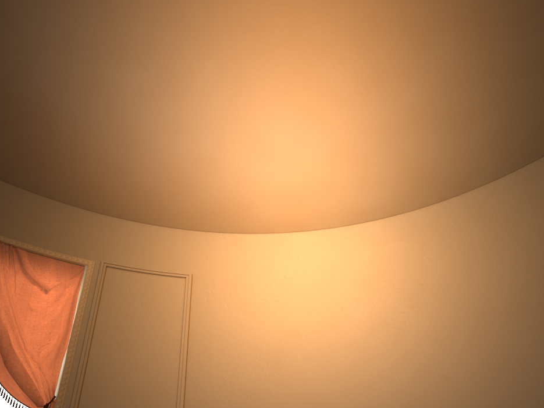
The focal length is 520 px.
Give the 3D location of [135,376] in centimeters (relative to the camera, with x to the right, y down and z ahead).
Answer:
(-93, 117, 350)

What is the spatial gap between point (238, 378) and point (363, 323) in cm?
103

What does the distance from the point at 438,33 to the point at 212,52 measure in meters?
1.46

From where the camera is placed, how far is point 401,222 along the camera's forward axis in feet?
14.6

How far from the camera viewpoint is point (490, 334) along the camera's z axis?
352 centimetres

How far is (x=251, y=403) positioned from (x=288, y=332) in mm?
623

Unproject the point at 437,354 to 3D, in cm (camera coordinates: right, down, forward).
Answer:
(118, 107, 357)

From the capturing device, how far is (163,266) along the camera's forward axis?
4199mm

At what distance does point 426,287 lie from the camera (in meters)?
3.96

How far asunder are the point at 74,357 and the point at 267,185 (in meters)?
1.89

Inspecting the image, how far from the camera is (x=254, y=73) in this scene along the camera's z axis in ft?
11.4

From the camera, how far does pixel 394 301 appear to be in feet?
13.0

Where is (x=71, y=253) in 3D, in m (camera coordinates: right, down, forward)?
(-1.51, 0.38, 3.97)

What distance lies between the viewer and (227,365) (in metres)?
3.69

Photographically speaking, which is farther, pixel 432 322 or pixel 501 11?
pixel 432 322

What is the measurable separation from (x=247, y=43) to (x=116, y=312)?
2102mm

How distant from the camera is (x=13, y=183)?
13.4 ft

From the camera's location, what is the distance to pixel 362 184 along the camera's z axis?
4.26 meters

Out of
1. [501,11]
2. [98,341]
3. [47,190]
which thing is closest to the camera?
[501,11]

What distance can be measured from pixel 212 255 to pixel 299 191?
92 cm

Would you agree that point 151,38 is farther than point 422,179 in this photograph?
No

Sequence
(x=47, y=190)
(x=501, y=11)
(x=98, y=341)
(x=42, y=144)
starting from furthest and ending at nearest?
(x=47, y=190), (x=42, y=144), (x=98, y=341), (x=501, y=11)

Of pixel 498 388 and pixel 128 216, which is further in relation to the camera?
pixel 128 216
